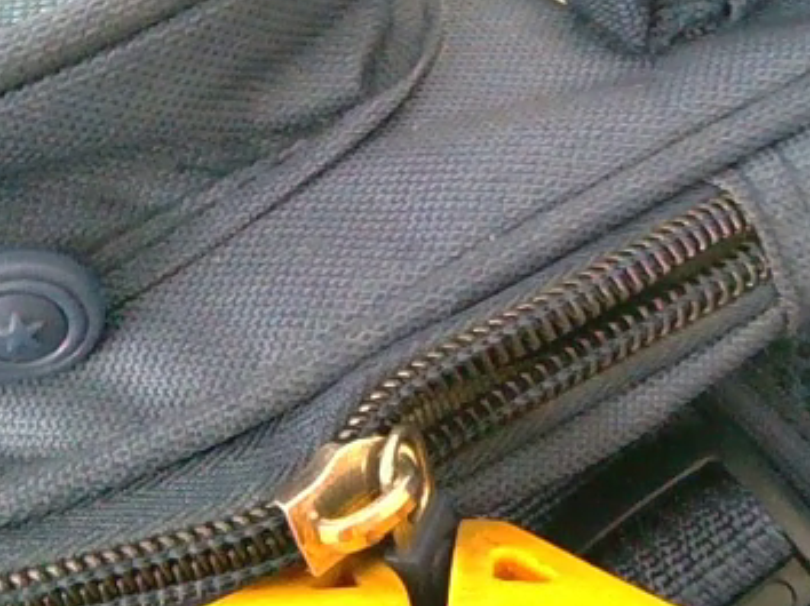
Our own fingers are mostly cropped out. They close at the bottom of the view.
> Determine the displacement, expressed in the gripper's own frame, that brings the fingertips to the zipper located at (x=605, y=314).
15mm to the right / 27mm up / 12mm forward.
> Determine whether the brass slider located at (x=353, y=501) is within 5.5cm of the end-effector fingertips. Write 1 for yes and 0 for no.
1
